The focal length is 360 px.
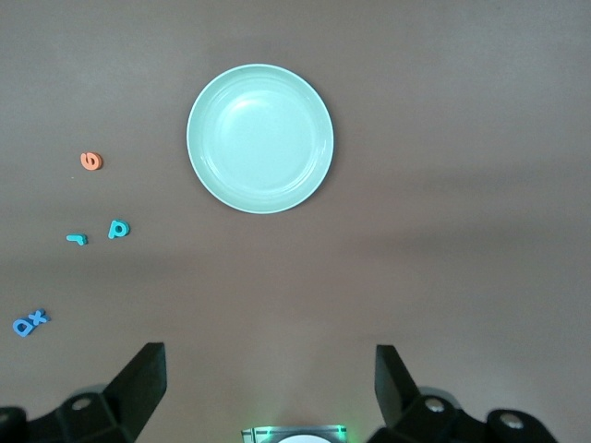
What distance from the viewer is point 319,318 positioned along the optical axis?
0.59 m

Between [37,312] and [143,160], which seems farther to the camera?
[37,312]

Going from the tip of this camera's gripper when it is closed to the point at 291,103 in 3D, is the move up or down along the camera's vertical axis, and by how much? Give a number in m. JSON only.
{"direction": "up", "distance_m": 0.222}

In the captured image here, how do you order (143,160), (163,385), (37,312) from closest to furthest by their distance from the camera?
(163,385) → (143,160) → (37,312)

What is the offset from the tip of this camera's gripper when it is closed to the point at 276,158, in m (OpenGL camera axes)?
(-0.019, 0.152, -0.345)

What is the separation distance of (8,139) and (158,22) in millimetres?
279

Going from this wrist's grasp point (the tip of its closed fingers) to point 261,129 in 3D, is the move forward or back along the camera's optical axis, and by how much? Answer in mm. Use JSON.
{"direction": "forward", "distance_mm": 333}

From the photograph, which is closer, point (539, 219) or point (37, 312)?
point (539, 219)

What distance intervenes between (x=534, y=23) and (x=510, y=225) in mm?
274

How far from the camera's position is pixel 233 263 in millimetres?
565

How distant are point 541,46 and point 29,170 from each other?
0.73m

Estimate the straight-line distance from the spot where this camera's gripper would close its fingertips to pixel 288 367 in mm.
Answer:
501

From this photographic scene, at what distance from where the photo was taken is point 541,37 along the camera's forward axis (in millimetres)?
458

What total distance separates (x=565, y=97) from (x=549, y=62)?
53mm

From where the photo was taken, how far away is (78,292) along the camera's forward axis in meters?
0.59

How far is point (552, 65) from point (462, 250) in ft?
0.91

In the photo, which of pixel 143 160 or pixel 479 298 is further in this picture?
pixel 479 298

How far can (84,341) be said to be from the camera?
617 mm

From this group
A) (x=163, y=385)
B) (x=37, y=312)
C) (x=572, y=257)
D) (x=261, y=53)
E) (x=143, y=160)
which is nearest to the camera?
(x=163, y=385)

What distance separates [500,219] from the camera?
21.04 inches

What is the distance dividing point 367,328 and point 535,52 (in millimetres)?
464

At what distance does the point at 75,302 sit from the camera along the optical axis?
0.59 metres

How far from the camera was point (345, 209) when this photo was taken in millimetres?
534

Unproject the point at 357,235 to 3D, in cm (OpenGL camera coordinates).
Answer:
(9.1, -2.0, -54.6)

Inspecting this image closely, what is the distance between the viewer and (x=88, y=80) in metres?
0.48

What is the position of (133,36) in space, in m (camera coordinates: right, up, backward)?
(-0.217, 0.246, -0.466)

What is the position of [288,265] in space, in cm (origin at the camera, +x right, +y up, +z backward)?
(-1.5, -6.7, -56.4)
